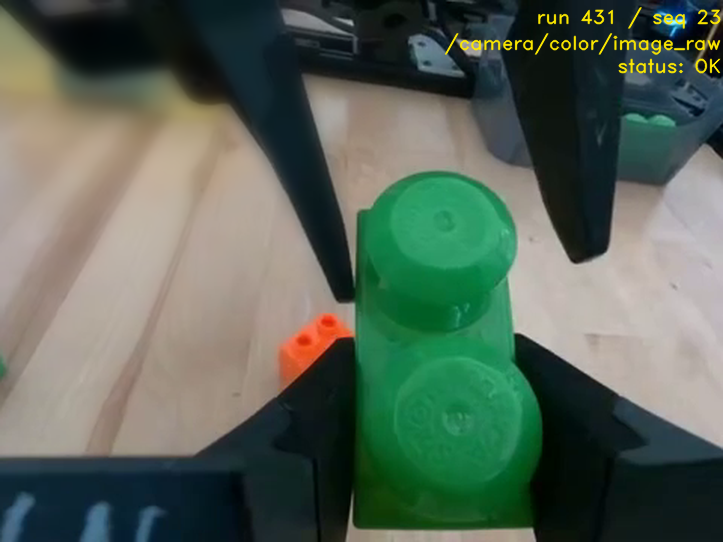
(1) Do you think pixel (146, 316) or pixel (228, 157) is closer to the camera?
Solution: pixel (146, 316)
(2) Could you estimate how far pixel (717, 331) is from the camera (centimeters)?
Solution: 29.4
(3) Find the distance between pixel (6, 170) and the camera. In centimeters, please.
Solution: 30.2
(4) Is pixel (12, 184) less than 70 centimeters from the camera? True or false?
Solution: True.
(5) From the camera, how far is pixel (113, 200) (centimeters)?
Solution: 29.7
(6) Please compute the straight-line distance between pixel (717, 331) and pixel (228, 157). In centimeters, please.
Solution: 34.3
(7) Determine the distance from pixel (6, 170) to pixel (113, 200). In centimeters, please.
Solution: 7.1
